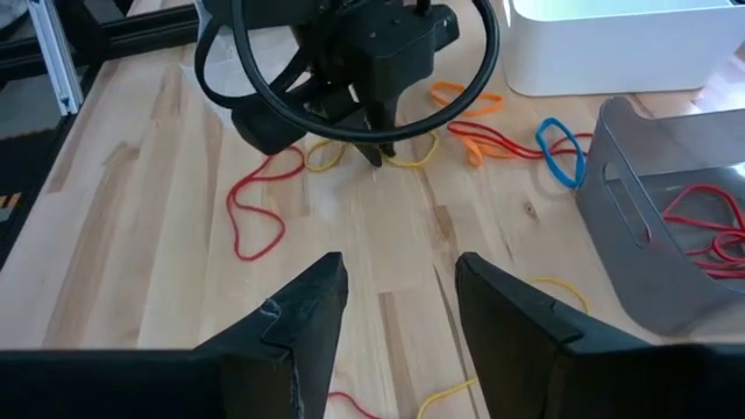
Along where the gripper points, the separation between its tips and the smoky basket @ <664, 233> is 3.0 inches.
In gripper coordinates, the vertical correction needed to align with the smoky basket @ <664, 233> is 0.9 inches down.
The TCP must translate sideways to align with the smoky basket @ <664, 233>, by 5.4 inches right.
